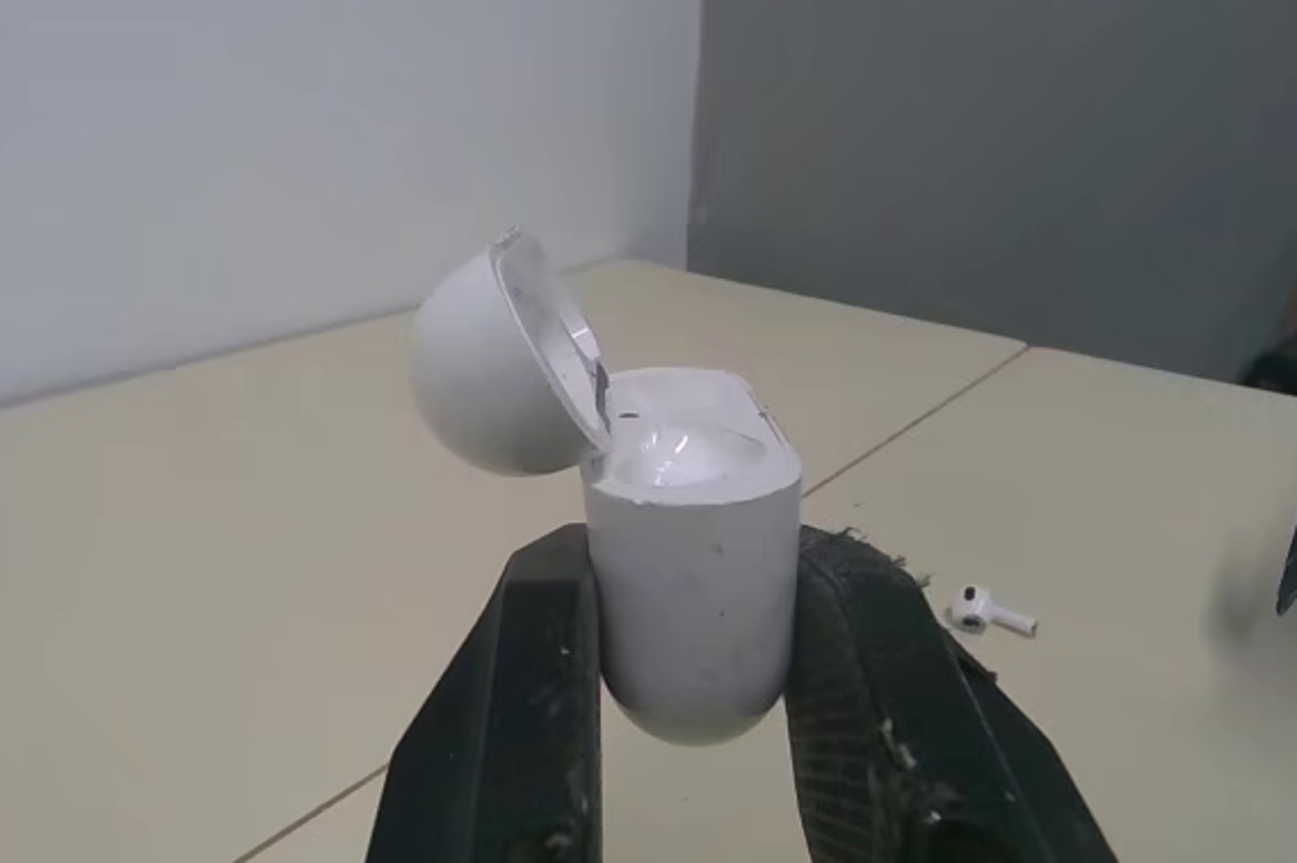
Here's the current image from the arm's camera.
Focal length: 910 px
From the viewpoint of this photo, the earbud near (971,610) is 32.2 cm away.
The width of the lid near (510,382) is 1.8 cm.
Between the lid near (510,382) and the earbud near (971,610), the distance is 28.6 cm.
